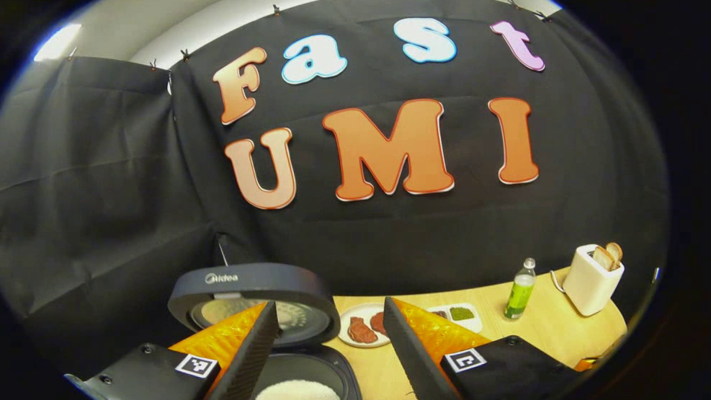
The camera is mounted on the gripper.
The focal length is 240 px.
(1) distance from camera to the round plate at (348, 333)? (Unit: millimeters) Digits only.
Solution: 557
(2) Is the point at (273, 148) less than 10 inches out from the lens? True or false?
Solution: false
